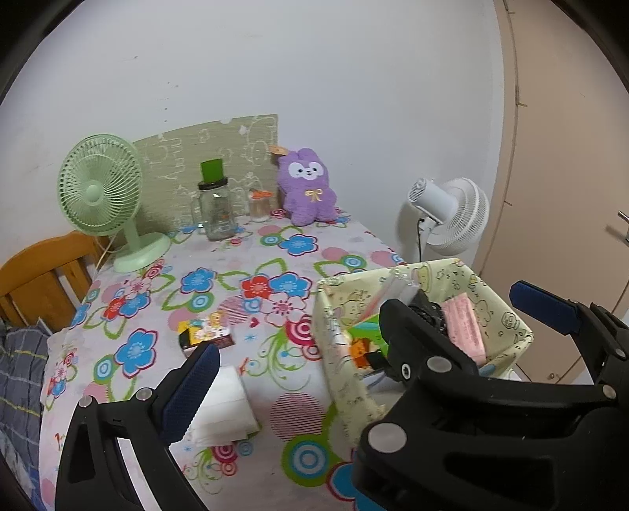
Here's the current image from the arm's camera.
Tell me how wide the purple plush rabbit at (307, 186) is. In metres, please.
Best guess: 0.124 metres.

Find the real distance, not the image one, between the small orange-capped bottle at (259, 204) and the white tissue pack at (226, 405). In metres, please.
Best guess: 0.486 metres.

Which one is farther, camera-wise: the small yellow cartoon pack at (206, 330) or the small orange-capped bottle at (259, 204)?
Looks like the small orange-capped bottle.

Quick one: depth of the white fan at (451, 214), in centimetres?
Somewhere near 67.6 centimetres.

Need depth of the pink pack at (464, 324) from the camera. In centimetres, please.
The camera is 24.5 centimetres from the pink pack at (464, 324).

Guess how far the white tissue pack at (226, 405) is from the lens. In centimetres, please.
I'd say 20.4 centimetres.

